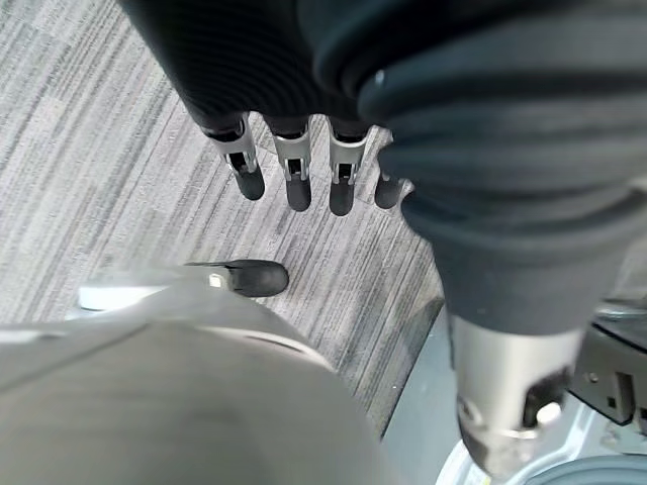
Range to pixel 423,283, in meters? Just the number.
0.62
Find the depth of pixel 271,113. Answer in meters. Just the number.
0.09
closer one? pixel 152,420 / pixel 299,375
pixel 152,420
